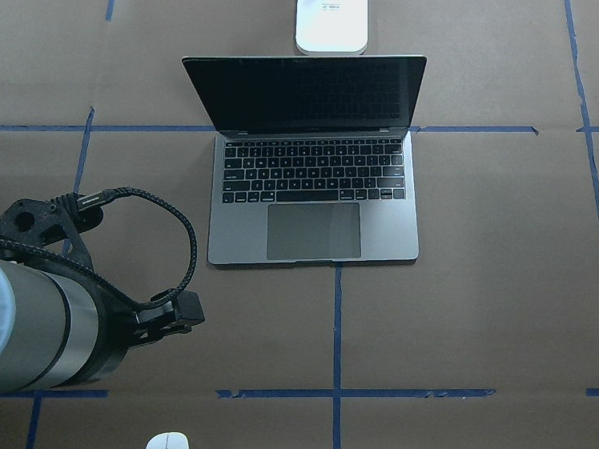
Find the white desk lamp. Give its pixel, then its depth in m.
(331, 1), 0.961 m
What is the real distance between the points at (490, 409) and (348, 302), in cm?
23.9
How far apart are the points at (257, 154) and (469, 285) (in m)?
0.38
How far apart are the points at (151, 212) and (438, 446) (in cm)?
52.7
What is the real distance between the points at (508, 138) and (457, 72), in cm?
14.4
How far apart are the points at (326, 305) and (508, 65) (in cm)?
50.2
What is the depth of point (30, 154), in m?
0.88
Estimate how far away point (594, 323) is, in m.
0.79
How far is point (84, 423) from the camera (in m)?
0.74
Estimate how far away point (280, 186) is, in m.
0.85
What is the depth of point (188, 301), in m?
0.48
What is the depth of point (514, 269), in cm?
82.1
